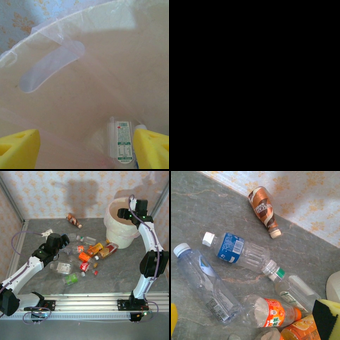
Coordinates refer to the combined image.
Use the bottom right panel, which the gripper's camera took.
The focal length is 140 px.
From this vantage point, how far off is the orange-labelled bottle at (270, 313)?
Answer:
The orange-labelled bottle at (270, 313) sits 11.0 inches from the camera.
depth of the surface at (330, 193)
Answer:
Looking through the camera, the surface at (330, 193) is about 17.6 inches away.
Roughly how much farther back than the surface at (310, 304) is the wall at (294, 197)?
Answer:
Seen from the camera, the wall at (294, 197) lies further off than the surface at (310, 304) by about 5.1 inches.
What's the distance from my viewpoint to the surface at (318, 324)?
Answer:
In this image, the depth of the surface at (318, 324) is roughly 3.6 inches.
does the camera sit more than 10 inches from the surface at (293, 190)
Answer:
Yes
